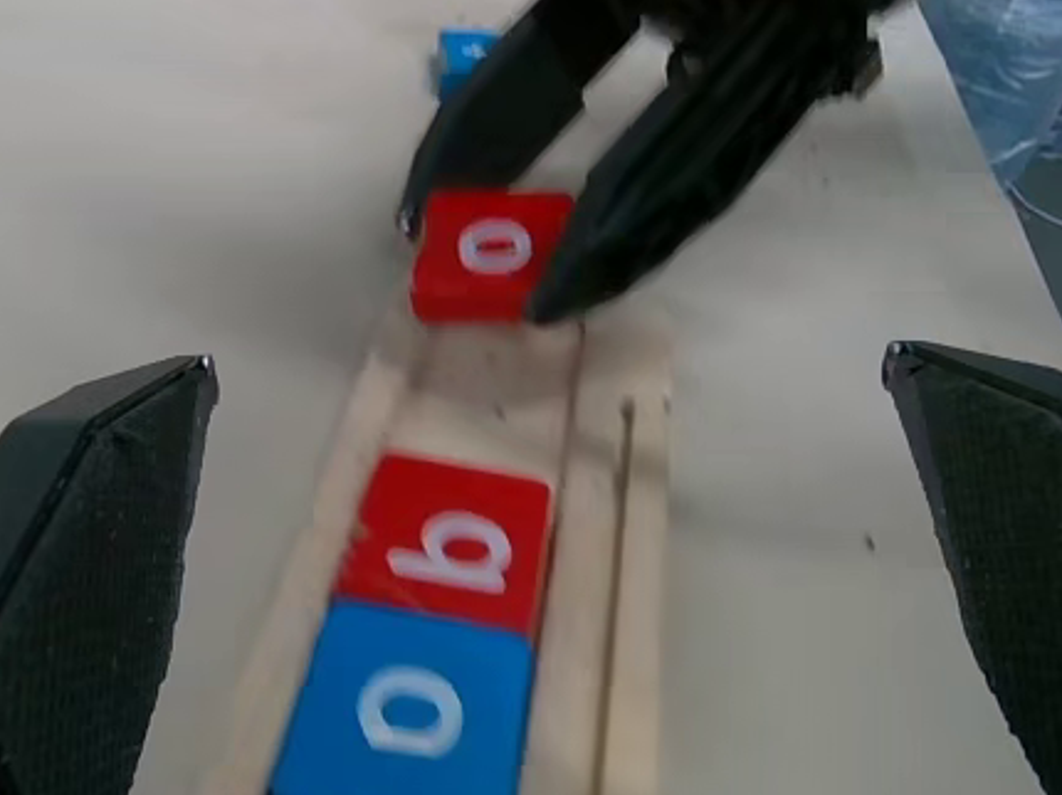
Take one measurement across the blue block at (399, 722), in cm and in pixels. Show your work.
Physical span ≈ 3.1 cm
Endpoints: (299, 698), (523, 752)
Span in pixels = √((523 − 299)² + (752 − 698)²) = 230 px
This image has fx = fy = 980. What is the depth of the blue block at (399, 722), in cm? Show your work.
Distance = focal length × physical span / span in pixels = 980 × 3.1 / 230 = 13.2 cm
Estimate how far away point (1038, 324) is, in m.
0.237
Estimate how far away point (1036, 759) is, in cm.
7.5
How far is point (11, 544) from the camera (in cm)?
6.5
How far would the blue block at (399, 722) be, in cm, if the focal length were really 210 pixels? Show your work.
Distance = focal length × physical span / span in pixels = 210 × 3.1 / 230 = 2.8 cm
